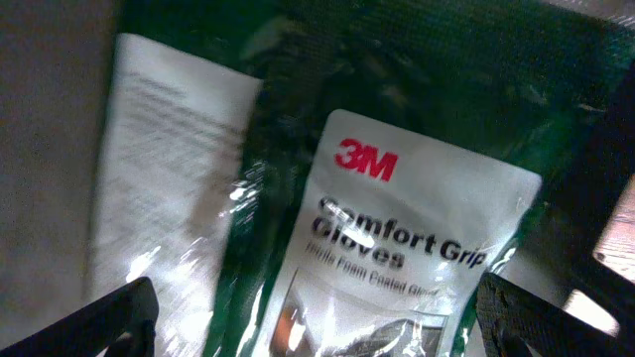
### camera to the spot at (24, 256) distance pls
0.147 metres

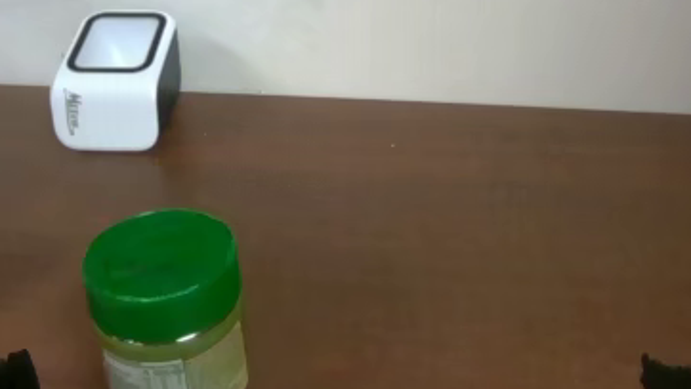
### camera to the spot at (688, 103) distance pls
0.607 metres

